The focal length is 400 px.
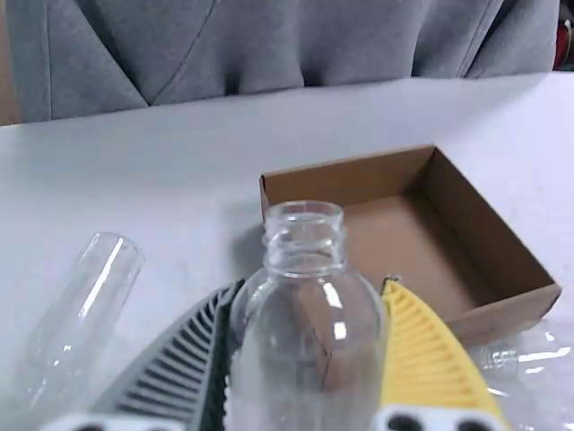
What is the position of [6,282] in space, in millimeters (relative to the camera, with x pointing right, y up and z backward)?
(-207, -48, -299)

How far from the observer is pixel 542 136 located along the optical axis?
436mm

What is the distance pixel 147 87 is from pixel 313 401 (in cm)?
39.4

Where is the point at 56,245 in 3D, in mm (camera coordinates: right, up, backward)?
(-183, -23, -322)

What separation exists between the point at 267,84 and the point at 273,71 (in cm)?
1.8

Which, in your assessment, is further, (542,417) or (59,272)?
(59,272)

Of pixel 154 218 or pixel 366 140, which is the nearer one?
pixel 154 218

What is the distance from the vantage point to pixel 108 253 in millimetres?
318

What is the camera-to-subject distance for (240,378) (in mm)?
100

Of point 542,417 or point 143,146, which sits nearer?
point 542,417

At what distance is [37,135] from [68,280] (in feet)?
0.618

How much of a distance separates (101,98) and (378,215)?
11.64 inches

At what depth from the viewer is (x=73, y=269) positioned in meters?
0.308

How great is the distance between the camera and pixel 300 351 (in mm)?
96

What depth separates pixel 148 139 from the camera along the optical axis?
0.409 metres

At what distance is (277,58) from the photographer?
41.1 cm

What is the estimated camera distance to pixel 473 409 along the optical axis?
0.248 feet

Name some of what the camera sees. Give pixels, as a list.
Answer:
- clear bottle [306, 340]
